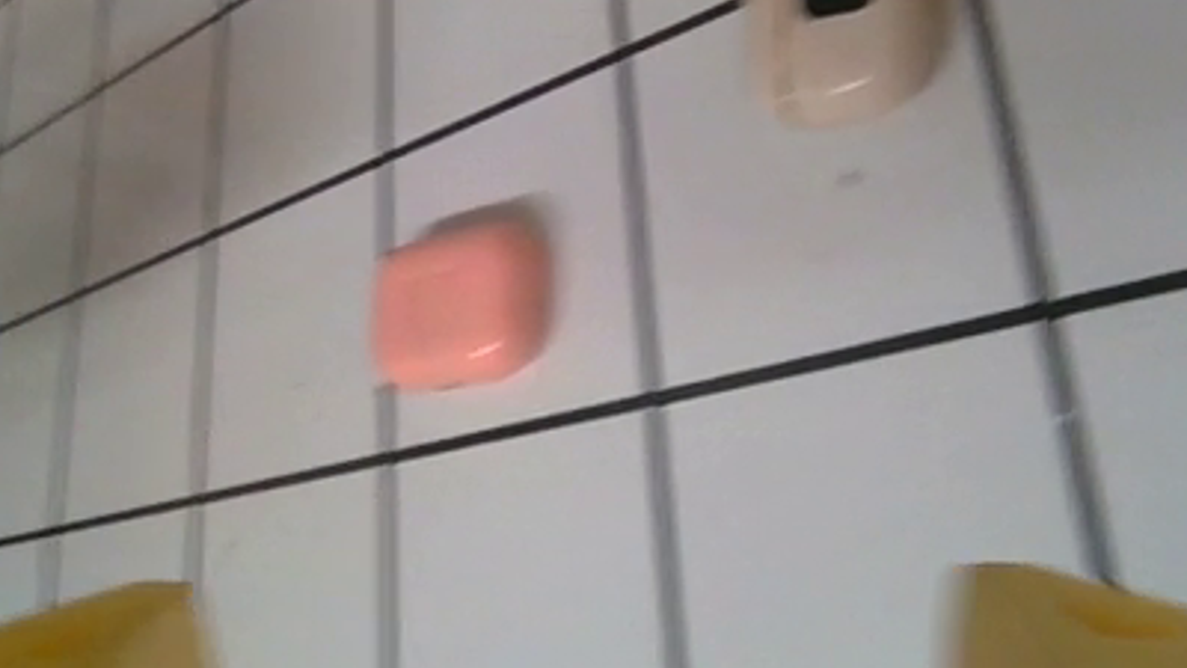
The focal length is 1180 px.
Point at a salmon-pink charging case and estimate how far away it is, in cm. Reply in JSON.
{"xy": [461, 313], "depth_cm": 32.4}
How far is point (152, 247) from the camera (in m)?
0.481
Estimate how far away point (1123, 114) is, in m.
0.242
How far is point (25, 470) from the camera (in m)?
0.504
